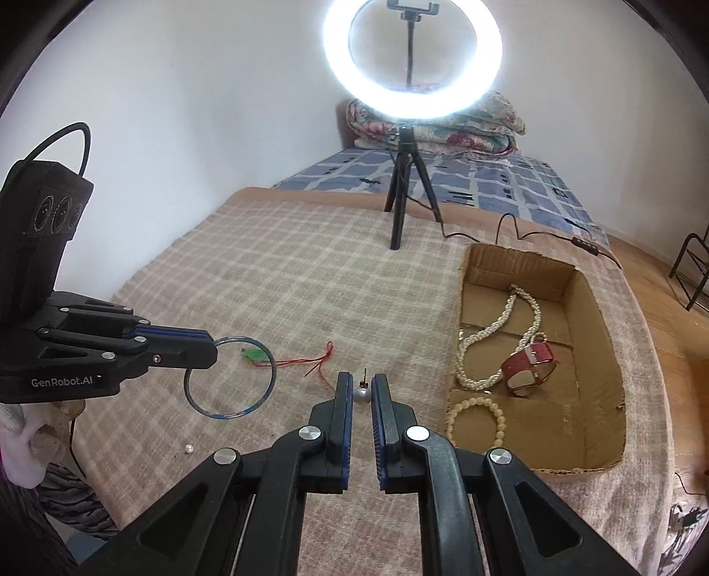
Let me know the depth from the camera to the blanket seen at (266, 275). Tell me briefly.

About 15.8 inches from the camera.

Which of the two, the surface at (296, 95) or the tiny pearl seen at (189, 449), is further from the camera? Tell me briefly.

It would be the surface at (296, 95).

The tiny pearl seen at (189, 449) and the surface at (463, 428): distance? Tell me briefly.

Around 10.4 inches, point to point.

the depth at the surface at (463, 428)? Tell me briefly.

Looks like 8.3 inches.

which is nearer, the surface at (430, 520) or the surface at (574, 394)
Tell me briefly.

The surface at (430, 520) is in front.

